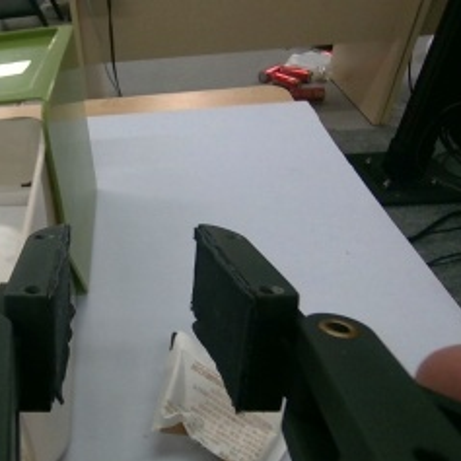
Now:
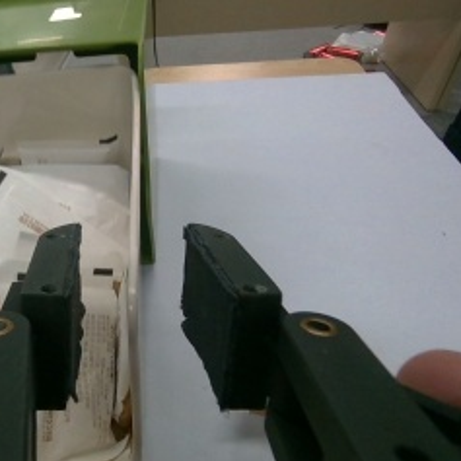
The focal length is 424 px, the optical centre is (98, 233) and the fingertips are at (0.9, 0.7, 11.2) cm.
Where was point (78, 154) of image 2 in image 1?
[2, 198]
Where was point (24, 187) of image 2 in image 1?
out of view
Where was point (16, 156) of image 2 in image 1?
out of view
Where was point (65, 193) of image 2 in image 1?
out of view
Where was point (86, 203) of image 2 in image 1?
[7, 244]
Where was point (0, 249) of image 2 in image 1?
out of view
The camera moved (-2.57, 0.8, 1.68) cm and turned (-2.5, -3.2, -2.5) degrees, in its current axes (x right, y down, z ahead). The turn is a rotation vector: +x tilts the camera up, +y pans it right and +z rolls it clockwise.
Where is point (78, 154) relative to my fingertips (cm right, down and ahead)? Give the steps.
In image 1: (2, 198)
Lens distortion: small
Corrected for the turn = (2, 198) rotated by (2.5, 3.2, 2.5) degrees = (28, 176)
Shift in x = 28 - 78 = -50 px
Pixels from centre = 28 - 98 = -70 px
Depth = (focal length * move right - pixels from centre * move ahead) / shift = (424 * (-2.57) - (-70) * 1.68) / (-50) = (-1089.68 - (-117.6)) / (-50) = -972.08 / (-50) = 19.4 cm
Right of the camera = (x - centre x) * depth / focal length = (78 - 98) * 19.4 / 424 = -0.9 cm
Down from the camera = (y - centre y) * depth / focal length = (154 - 233) * 19.4 / 424 = -3.6 cm
From the fingertips = (right, down, depth) - fingertips = (-0.9, -3.6, 19.4) - (0.9, 0.7, 11.2) = (-1.8, -4.3, 8.2) cm
Would closing now pinch that exact spot? no
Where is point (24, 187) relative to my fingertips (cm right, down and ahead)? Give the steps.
In image 1: out of view, so can't triangulate
Estimated depth: about 17.4 cm
Right of the camera = (x - centre x) * depth / focal length = (24 - 98) * 17.4 / 424 = -3.0 cm
Down from the camera = (y - centre y) * depth / focal length = (187 - 233) * 17.4 / 424 = -1.9 cm
From the fingertips = (right, down, depth) - fingertips = (-3.0, -1.9, 17.4) - (0.9, 0.7, 11.2) = (-3.9, -2.6, 6.2) cm
Would closing now pinch that exact spot? no
